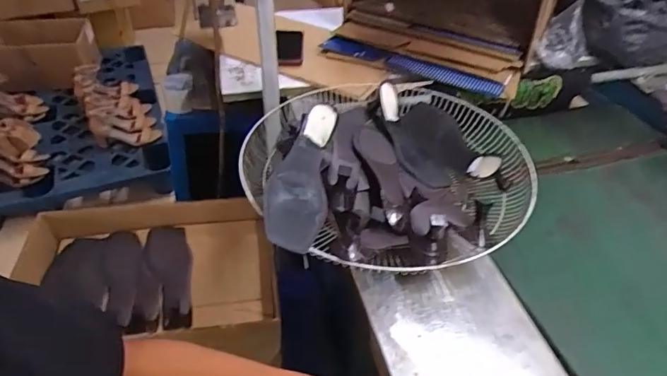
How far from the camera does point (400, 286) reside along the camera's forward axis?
0.593 m

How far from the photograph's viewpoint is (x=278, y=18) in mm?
1198

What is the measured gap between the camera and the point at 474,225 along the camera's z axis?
0.585 metres

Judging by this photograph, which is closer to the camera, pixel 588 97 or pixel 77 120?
pixel 588 97

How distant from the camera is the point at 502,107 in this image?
0.975 meters

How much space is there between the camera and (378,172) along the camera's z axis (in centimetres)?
67.4

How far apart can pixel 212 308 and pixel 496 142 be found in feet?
1.915

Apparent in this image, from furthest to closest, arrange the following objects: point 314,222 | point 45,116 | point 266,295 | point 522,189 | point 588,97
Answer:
point 45,116
point 588,97
point 266,295
point 522,189
point 314,222

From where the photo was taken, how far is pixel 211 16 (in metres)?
0.974

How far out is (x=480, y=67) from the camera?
96.2 centimetres

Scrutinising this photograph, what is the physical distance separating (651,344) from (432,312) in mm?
287

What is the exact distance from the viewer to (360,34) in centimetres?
108.3

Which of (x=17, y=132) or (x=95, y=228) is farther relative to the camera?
(x=17, y=132)

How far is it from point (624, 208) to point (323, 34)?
0.753 metres

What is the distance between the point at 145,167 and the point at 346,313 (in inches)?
43.72

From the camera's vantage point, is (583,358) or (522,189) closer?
(583,358)

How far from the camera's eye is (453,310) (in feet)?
1.871

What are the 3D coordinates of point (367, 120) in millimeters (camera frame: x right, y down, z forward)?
(62, -124, 824)

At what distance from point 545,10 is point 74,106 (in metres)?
2.091

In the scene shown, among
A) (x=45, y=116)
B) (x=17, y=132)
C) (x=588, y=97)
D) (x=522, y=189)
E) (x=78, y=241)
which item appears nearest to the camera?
(x=522, y=189)

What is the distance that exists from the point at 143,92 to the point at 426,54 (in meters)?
1.684

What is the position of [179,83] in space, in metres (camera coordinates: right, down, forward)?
(-0.382, -0.258, 1.107)

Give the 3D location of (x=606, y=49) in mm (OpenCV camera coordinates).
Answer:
(621, -315, 1016)
